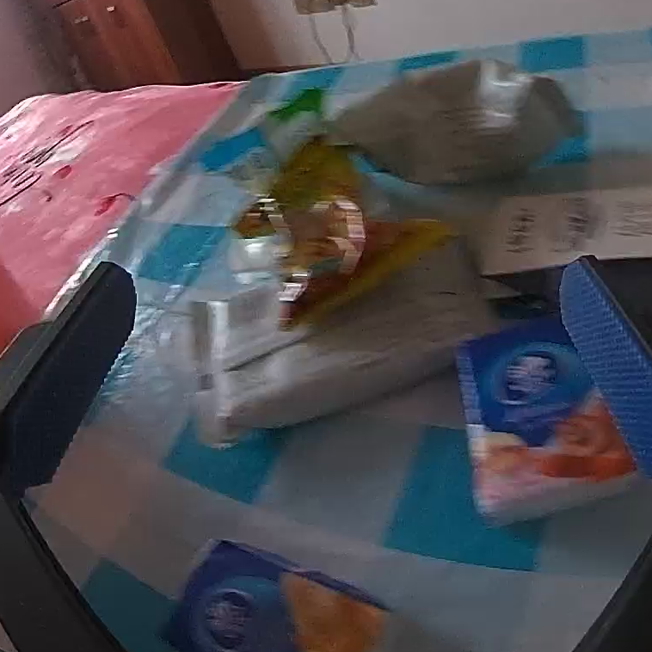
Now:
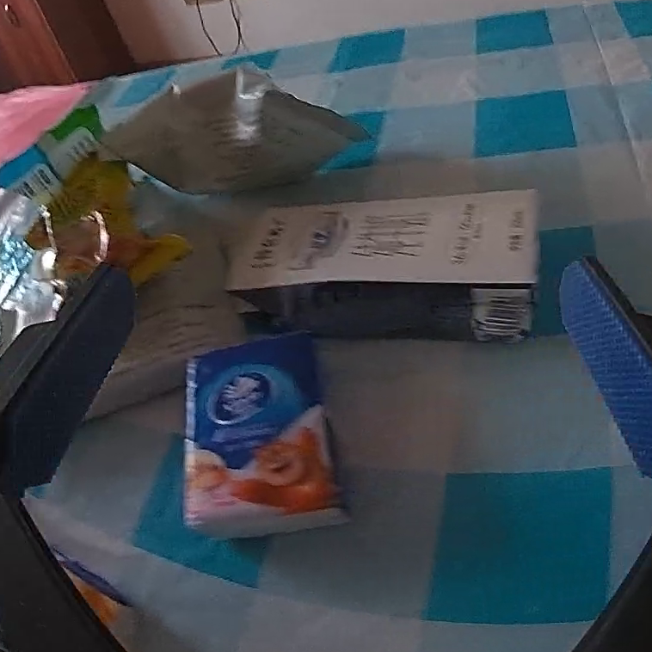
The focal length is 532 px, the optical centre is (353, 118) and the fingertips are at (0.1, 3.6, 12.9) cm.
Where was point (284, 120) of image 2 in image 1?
[536, 109]
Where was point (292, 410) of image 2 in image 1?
[584, 384]
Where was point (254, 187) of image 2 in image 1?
[479, 179]
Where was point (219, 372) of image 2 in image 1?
[497, 355]
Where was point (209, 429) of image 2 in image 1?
[498, 411]
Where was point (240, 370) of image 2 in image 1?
[522, 350]
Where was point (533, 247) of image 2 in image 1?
out of view
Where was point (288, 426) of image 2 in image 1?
[583, 399]
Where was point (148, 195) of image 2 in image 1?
[367, 184]
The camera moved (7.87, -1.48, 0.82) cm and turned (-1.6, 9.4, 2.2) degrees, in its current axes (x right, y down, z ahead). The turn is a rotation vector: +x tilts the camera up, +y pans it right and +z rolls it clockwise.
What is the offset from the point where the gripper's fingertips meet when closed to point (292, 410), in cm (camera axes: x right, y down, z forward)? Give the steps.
Match in image 1: (584, 384)
Lens distortion: too large to triangulate
Estimated depth ≈ 16.2 cm
Right of the camera ≈ -2.1 cm
Down from the camera ≈ 10.0 cm
Offset = (right, down, depth) - fingertips = (-2.1, 10.0, 16.2) - (0.1, 3.6, 12.9) = (-2.2, 6.4, 3.3) cm
If I closed now, would that point be between the fingertips? no
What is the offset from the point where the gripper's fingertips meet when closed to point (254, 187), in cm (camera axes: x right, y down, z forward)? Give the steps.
Match in image 1: (479, 179)
Lens distortion: small
Corrected for the turn = (479, 179) rotated by (1.6, -9.4, -2.2) degrees = (391, 160)
Disparity in x = 391 - 254 = 137 px
Pixels from centre = 391 - 353 = 38 px
Depth = (focal length * move right - pixels from centre * move ahead) / disparity = (532 * 7.87 - 38 * 0.82) / 137 = (4186.84 - 31.16) / 137 = 4155.68 / 137 = 30.3 cm
Right of the camera ≈ -5.8 cm
Down from the camera ≈ 4.0 cm
Offset = (right, down, depth) - fingertips = (-5.8, 4.0, 30.3) - (0.1, 3.6, 12.9) = (-5.9, 0.4, 17.4) cm
If I closed now, would that point be between the fingertips? no
